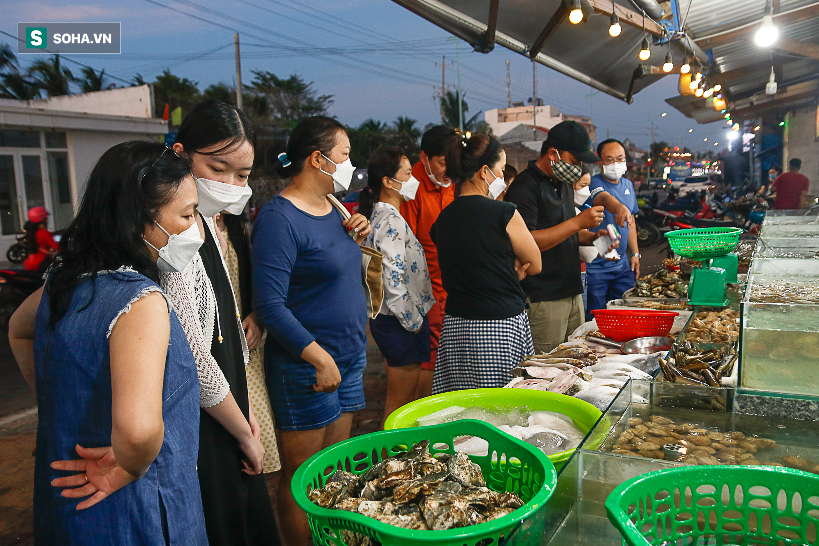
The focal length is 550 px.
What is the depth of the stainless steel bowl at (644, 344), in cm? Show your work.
Endpoints: (621, 346), (672, 344)
Physical size ≈ 24.4 cm
Size in the image = √((672 - 621)² + (346 - 344)²) = 51 px
Depth = focal length · physical size / size in the image = 550 · 24.4 / 51 = 263.1 cm
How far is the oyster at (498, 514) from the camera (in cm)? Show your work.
Endpoints: (485, 519), (514, 509)
Physical size ≈ 5.5 cm
Size in the image = √((514 - 485)² + (519 - 509)²) = 31 px
Depth = focal length · physical size / size in the image = 550 · 5.5 / 31 = 97.6 cm
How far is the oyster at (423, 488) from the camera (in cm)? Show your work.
Endpoints: (393, 494), (447, 475)
Physical size ≈ 10.8 cm
Size in the image = √((447 - 393)² + (494 - 475)²) = 57 px
Depth = focal length · physical size / size in the image = 550 · 10.8 / 57 = 104.2 cm
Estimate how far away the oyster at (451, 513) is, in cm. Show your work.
Endpoints: (421, 510), (475, 510)
Physical size ≈ 9.5 cm
Size in the image = 475 - 421 = 54 px
Depth = focal length · physical size / size in the image = 550 · 9.5 / 54 = 96.8 cm
